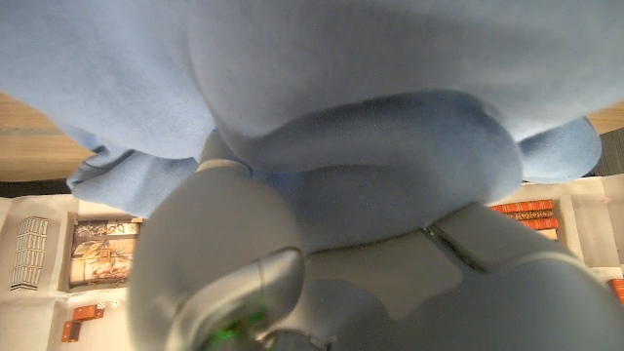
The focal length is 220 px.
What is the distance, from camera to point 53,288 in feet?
1.430

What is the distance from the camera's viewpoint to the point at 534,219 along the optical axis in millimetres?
471

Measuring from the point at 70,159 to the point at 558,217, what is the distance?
94.8 centimetres

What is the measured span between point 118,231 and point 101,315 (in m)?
0.150

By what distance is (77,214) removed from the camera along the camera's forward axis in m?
0.442

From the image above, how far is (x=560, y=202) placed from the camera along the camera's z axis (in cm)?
48.1

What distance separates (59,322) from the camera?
1.387ft

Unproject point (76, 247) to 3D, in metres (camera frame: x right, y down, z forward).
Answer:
(-0.461, 0.118, 0.432)

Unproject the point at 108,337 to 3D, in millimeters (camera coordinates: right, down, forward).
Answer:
(-391, 280, 426)

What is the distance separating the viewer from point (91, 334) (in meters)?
0.423

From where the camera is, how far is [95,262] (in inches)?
17.25

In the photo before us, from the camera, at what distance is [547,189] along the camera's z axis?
0.482m

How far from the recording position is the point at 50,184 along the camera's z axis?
0.470 m

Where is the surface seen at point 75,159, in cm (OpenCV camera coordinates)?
(-37.8, -3.4, 35.3)
